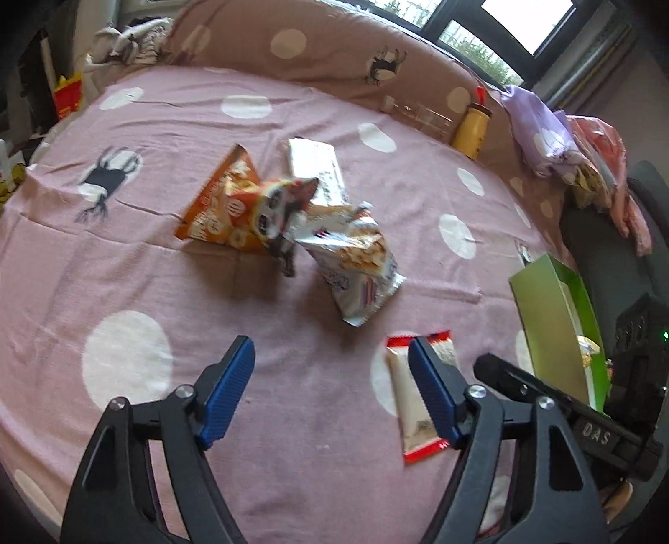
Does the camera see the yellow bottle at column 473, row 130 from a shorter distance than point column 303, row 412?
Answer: nope
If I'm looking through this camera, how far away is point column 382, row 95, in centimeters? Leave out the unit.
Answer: 43.0
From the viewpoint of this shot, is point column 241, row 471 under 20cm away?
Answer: yep
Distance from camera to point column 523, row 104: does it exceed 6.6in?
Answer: yep
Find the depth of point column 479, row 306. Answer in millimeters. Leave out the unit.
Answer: 246
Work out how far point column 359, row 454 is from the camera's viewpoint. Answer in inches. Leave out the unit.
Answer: 5.3
